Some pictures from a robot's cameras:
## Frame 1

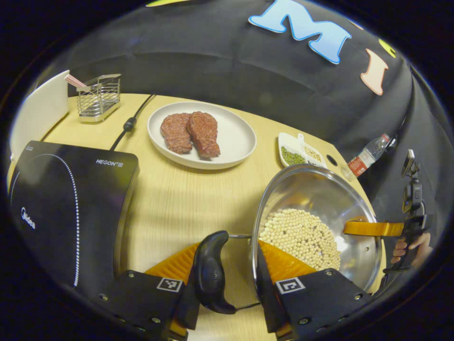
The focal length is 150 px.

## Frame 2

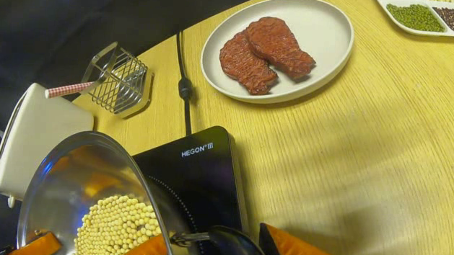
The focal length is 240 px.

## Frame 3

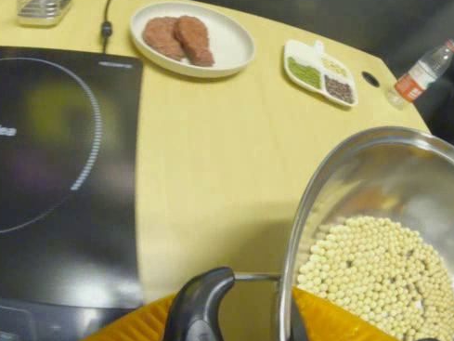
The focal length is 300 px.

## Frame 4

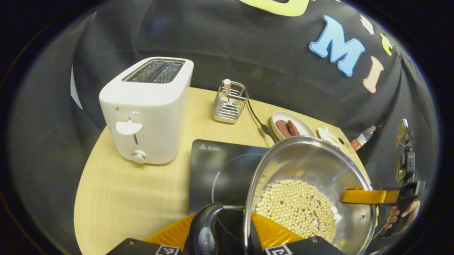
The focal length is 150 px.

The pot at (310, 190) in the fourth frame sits 9 inches from the camera.
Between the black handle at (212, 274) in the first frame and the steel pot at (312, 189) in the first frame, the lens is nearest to the black handle.
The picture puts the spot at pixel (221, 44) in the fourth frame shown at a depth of 15 inches.
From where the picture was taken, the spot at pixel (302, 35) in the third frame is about 19 inches away.
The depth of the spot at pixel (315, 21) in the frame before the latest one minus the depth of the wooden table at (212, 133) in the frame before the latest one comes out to 6 inches.
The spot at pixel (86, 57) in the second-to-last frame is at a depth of 11 inches.
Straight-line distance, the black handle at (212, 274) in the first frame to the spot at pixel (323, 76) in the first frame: 26 inches.
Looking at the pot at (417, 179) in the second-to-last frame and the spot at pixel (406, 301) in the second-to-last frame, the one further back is the pot at (417, 179) in the second-to-last frame.
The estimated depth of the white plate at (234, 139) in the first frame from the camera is 12 inches.
